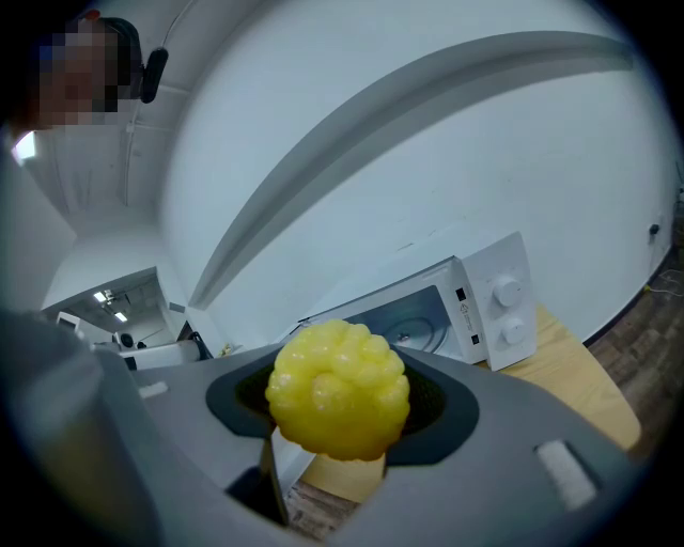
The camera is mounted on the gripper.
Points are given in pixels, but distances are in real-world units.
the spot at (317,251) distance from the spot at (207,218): 78.8 centimetres
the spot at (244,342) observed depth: 143.0 centimetres
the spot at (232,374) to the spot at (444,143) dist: 74.3 centimetres
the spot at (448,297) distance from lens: 24.0 centimetres
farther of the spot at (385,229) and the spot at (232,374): The spot at (385,229)
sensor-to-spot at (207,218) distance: 83.2 centimetres
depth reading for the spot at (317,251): 75.7 centimetres
